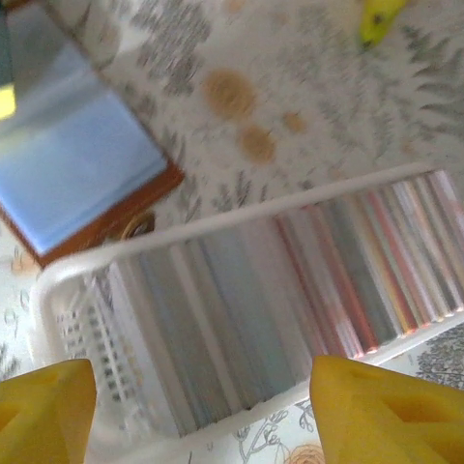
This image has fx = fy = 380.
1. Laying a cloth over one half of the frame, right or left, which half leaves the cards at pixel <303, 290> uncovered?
Left
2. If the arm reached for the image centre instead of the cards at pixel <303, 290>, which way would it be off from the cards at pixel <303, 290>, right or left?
Left
